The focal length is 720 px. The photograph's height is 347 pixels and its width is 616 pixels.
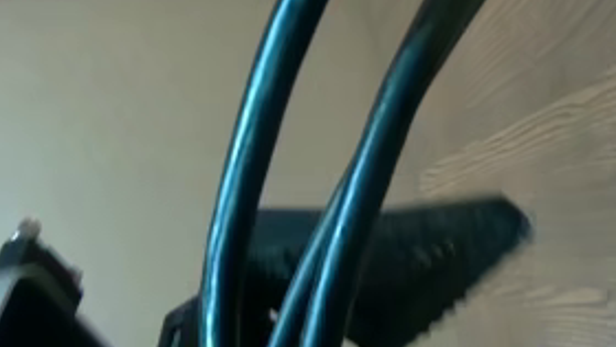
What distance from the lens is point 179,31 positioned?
105.8cm

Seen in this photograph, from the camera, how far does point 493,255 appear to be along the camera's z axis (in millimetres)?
185

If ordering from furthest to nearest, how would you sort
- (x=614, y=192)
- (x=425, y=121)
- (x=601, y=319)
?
1. (x=425, y=121)
2. (x=601, y=319)
3. (x=614, y=192)

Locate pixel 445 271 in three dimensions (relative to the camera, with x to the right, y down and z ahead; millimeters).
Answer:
(37, 26, 191)

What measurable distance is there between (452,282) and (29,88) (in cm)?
96.2

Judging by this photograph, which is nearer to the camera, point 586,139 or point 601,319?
point 586,139

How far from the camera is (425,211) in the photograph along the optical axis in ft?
0.601

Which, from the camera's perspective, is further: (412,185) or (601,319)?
(412,185)

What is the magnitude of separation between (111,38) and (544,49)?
67.4 centimetres

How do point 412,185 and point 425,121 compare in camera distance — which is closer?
point 425,121

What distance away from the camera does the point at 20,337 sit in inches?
5.31

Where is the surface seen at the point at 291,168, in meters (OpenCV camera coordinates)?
(-0.025, -0.009, 1.079)

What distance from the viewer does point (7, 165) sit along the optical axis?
1.027m

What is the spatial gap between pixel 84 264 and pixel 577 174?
70.8 cm

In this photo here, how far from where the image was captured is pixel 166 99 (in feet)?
3.453

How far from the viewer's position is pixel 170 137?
1051 millimetres

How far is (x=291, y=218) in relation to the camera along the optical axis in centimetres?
19.8

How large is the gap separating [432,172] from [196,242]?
0.354 m

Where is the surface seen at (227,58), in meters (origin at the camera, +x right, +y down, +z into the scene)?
(-0.120, -0.173, 1.065)

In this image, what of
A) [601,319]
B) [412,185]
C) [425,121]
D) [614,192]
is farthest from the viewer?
[412,185]

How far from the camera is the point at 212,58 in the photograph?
3.484 feet

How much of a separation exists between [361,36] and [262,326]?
37.39 inches

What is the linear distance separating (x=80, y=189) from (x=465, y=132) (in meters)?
0.557
